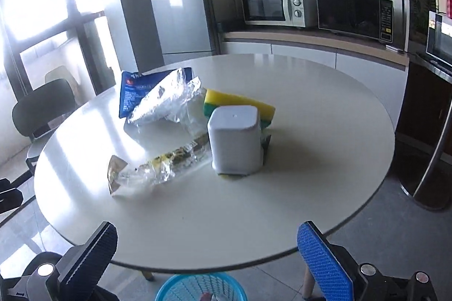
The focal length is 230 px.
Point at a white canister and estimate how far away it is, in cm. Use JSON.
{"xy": [234, 125], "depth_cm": 22.6}
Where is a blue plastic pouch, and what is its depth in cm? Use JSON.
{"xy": [136, 86], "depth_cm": 41.5}
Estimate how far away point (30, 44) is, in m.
1.279
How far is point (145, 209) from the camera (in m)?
0.237
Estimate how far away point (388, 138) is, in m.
0.262
